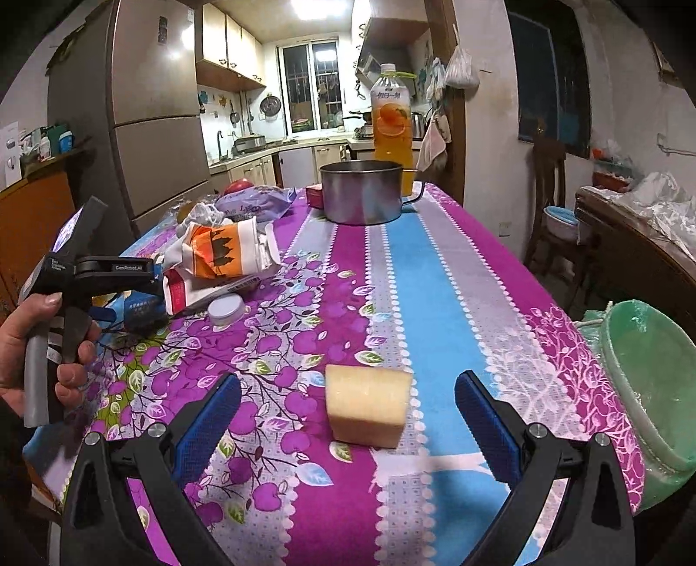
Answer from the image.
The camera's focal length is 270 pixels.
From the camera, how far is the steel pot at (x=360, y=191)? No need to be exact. 37 centimetres.
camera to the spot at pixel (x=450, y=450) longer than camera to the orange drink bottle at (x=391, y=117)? No.
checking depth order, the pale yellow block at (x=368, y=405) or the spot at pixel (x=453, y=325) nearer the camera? The pale yellow block at (x=368, y=405).
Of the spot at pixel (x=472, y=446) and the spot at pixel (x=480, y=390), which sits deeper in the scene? The spot at pixel (x=472, y=446).
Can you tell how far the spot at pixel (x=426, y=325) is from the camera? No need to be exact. 21 centimetres.
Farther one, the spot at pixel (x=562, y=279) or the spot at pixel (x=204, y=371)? The spot at pixel (x=562, y=279).
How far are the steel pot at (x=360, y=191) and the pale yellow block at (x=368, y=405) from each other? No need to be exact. 32 centimetres.
